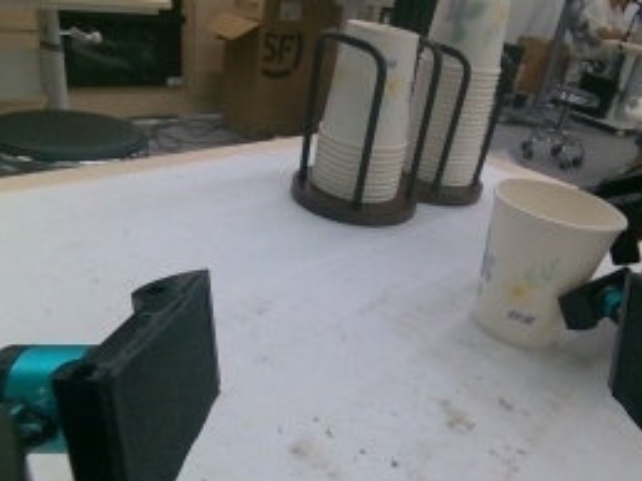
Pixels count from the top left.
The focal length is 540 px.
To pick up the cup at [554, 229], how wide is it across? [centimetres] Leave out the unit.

5.6

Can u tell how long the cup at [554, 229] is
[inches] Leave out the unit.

3.9

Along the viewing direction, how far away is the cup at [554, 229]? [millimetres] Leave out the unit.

275

